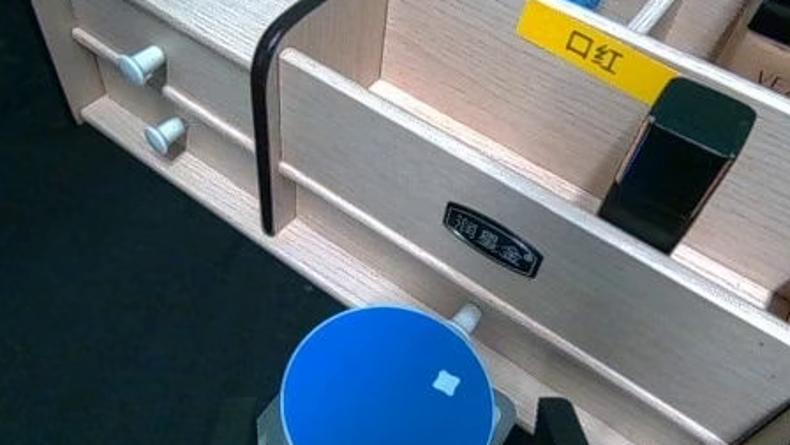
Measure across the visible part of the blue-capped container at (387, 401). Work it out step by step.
Actual size: about 5.2 cm
Opposite edges: (282, 431), (494, 403)
Apparent size = sqrt((494 - 282)^2 + (431 - 403)^2) = 214 px
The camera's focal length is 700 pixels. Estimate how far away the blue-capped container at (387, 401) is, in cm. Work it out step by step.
Distance from the camera = focal length * actual size / apparent size = 700 * 5.2 / 214 = 17.0 cm
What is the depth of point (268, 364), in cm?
23.5
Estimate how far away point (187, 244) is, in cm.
26.4
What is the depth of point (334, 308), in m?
0.251
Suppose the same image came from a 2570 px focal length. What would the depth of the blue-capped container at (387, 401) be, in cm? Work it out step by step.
Distance from the camera = focal length * actual size / apparent size = 2570 * 5.2 / 214 = 62.4 cm
